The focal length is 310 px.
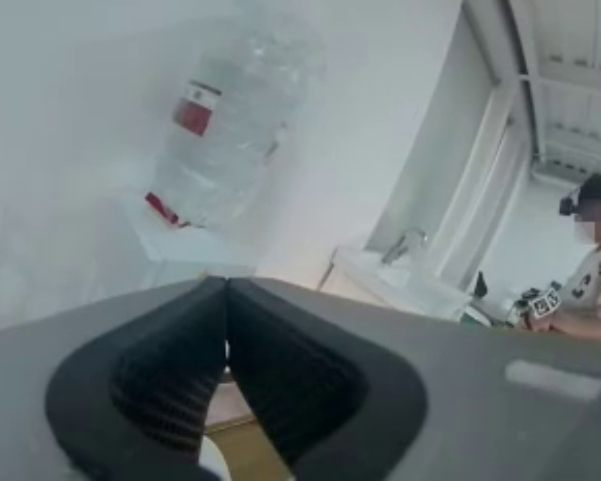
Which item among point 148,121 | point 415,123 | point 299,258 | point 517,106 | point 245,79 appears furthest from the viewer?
point 517,106

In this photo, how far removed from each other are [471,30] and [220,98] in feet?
8.039

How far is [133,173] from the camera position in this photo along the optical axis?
2.350 ft

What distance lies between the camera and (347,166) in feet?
4.217

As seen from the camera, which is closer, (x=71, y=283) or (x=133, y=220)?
(x=133, y=220)

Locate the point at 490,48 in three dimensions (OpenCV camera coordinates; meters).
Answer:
(1.737, -1.476, 2.274)

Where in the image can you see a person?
[597, 264]

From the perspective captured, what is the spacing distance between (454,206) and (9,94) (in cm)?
336.3

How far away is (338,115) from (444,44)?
916 mm

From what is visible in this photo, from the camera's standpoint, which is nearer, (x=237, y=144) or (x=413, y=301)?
(x=237, y=144)

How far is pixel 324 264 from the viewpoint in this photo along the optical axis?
1.530 m

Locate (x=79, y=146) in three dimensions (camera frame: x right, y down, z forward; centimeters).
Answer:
(-50.9, -19.1, 59.1)

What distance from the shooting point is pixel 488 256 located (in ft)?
15.638

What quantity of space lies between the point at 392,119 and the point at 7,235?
149.0 centimetres

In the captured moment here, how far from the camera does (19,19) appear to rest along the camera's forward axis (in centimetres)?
35.7

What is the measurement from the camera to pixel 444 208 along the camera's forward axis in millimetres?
2904

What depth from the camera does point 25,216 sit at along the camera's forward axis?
0.592 meters

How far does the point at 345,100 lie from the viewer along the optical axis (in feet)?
3.577
